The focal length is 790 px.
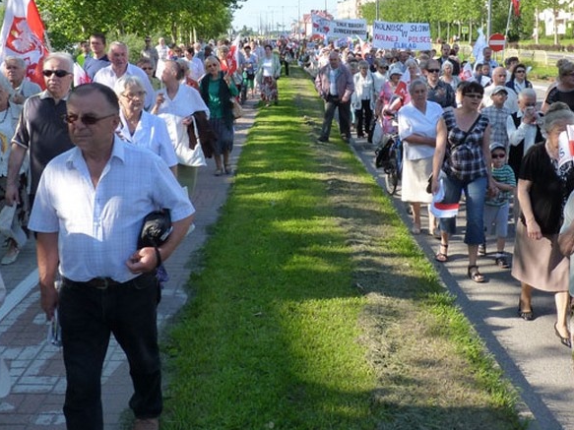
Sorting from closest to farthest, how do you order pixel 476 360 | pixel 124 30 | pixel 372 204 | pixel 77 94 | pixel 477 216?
pixel 77 94
pixel 476 360
pixel 477 216
pixel 372 204
pixel 124 30

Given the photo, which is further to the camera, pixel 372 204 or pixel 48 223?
pixel 372 204

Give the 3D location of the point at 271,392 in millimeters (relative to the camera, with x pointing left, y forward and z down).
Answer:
(91, 4760, 1051)

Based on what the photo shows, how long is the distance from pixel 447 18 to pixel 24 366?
68.1 metres

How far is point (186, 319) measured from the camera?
20.2 ft

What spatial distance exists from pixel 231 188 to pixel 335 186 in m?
1.53

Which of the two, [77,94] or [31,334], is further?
[31,334]

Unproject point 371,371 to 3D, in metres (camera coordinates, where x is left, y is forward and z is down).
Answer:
(-0.54, 5.04, 0.99)

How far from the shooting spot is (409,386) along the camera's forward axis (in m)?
4.86

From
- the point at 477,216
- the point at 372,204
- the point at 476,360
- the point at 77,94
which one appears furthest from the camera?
the point at 372,204

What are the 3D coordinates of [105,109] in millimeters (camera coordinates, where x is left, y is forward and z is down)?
(803, 3570, -470)

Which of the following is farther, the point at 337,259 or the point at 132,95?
the point at 337,259

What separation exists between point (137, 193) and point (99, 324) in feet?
2.17

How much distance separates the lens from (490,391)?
481cm

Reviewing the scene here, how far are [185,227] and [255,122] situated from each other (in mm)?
16240

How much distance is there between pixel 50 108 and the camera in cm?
606

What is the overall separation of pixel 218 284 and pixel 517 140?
3647 millimetres

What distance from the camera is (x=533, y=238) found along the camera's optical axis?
5615 millimetres

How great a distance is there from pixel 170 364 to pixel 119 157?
2.11m

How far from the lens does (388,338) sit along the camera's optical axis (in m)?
5.61

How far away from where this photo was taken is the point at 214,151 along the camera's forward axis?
11751 millimetres

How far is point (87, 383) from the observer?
3697 mm

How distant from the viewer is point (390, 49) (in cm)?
2561
